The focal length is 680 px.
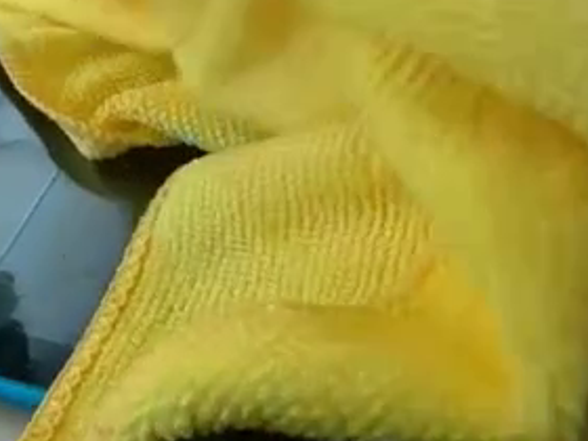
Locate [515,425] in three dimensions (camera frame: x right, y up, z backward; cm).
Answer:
(2.3, -2.2, -7.2)

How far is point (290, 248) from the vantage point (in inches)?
4.23

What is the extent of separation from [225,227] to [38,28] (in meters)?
0.098

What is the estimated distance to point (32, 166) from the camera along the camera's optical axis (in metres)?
0.166

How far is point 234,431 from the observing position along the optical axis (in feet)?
0.224

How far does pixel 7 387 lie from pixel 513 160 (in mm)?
96

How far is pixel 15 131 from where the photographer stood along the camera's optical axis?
175 millimetres

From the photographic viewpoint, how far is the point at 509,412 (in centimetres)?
7.5

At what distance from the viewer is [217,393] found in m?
0.075

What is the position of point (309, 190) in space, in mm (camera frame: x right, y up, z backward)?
(2, 5, -109)

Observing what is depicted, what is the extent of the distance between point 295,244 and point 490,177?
0.032 m

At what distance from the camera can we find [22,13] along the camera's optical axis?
0.178 metres

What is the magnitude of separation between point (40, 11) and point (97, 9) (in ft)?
0.062

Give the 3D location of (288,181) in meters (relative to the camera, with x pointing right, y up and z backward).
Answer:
(-0.001, 0.006, -0.110)

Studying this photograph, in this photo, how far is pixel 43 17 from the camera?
17.4cm

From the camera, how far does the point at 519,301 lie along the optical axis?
0.087m
